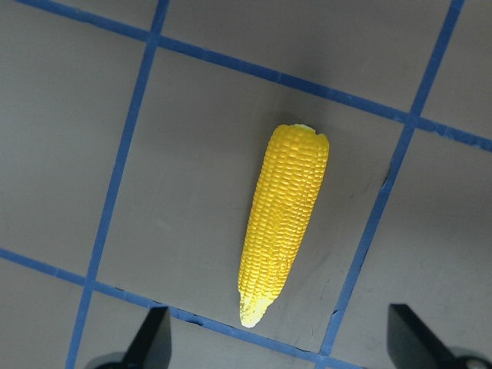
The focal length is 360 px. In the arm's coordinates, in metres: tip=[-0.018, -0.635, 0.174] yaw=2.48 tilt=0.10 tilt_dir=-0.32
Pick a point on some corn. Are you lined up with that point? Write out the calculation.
Corn: at (296, 155)
Going straight down, the gripper lands at: (278, 235)
Gap right in the image ≈ 0.014 m
Gap up in the image ≈ 0.064 m
Image right, in the arm's axes = (cos(yaw), sin(yaw)) = (cos(2.48), sin(2.48)) = (-0.789, 0.614)
Image up, in the arm's axes = (-sin(yaw), cos(yaw)) = (-0.614, -0.789)
Move = gap right * image right + gap up * image up = 0.014 * (-0.789, 0.614) + 0.064 * (-0.614, -0.789) = (-0.050, -0.042) m
New position = tip + move = (-0.018, -0.635) + (-0.050, -0.042) = (-0.068, -0.677) m
Distance to move = sqrt((-0.050)^2 + (-0.042)^2) = 0.065 m
Lined up (within 0.02 m)? 0.065 >= 0.02, so no
